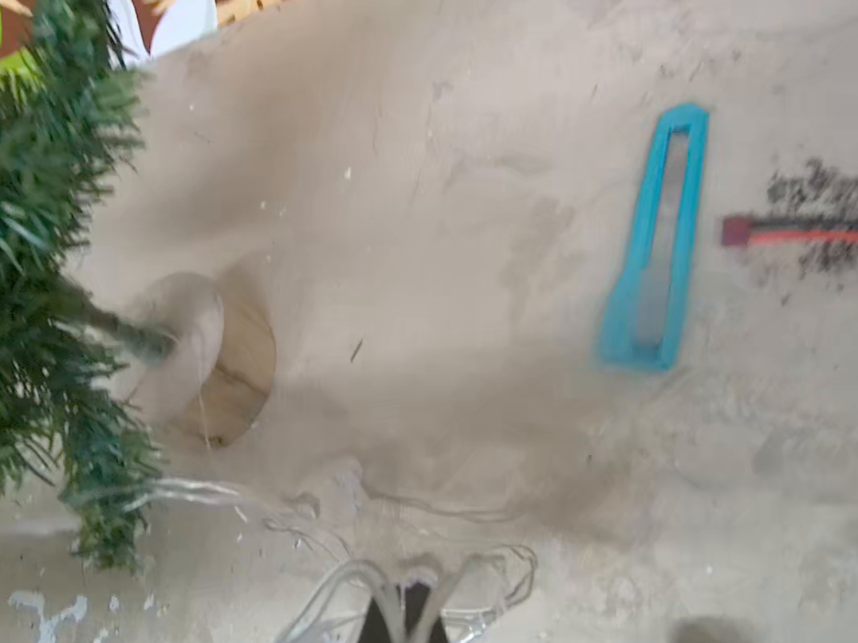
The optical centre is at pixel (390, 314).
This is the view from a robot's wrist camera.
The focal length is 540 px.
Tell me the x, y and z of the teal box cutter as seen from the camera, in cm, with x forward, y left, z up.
(24.5, -10.9, -1.8)
